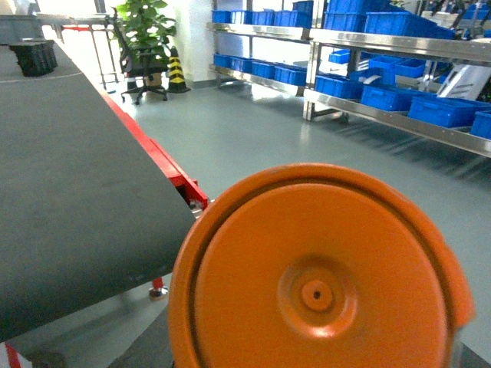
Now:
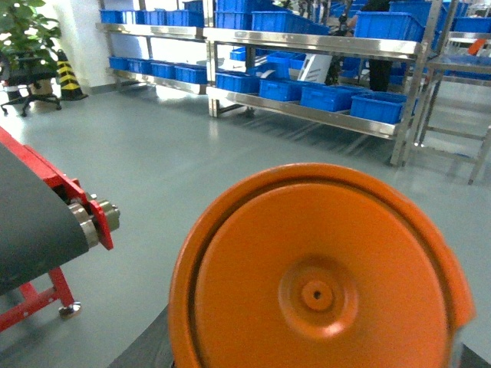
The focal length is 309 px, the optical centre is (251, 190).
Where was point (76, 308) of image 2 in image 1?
[163, 292]
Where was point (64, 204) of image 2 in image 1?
[188, 207]
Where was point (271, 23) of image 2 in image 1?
[387, 25]
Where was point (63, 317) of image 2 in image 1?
[151, 298]
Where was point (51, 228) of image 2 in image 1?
[177, 232]
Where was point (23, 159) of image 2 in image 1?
[151, 154]
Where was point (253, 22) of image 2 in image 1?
[366, 24]
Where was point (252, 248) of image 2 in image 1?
moved
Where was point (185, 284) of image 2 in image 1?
on the gripper
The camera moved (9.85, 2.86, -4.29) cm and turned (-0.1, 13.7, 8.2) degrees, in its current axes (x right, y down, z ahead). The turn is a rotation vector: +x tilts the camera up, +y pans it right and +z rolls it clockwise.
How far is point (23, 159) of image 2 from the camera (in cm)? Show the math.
Match in image 1: (151, 154)
Lens distortion: small
With the camera's turn undone = (151, 154) rotated by (0.1, -13.7, -8.2) degrees = (56, 171)
Disparity in x = 56 - 23 = 33 px
Pixels from centre = 56 - 251 = -195 px
Depth = (focal length * move right - pixels from centre * move ahead) / disparity = (309 * 9.85 - (-195) * (-4.29)) / 33 = (3043.65 - 836.55) / 33 = 2207.1 / 33 = 66.9 cm
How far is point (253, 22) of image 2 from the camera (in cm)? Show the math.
Match in image 1: (366, 24)
Lens distortion: small
With the camera's turn undone = (366, 24) rotated by (0.1, -13.7, -8.2) degrees = (265, 22)
Disparity in x = 265 - 253 = 12 px
Pixels from centre = 265 - 251 = 14 px
Depth = (focal length * move right - pixels from centre * move ahead) / disparity = (309 * 9.85 - 14 * (-4.29)) / 12 = (3043.65 - (-60.06)) / 12 = 3103.71 / 12 = 258.6 cm
